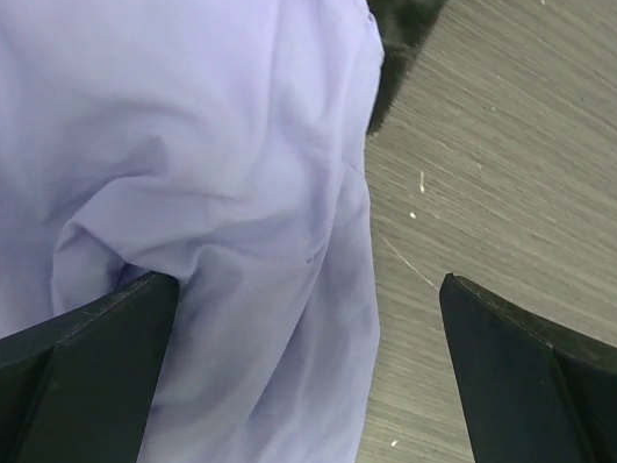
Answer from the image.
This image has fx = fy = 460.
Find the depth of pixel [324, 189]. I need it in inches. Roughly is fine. 6
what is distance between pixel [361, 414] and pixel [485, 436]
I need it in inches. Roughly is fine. 3
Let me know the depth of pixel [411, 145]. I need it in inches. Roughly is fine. 9
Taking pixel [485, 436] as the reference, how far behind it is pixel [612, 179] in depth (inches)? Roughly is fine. 6
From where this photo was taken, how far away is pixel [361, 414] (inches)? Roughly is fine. 7
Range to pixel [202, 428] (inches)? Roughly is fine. 6
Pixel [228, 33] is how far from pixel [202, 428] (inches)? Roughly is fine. 5
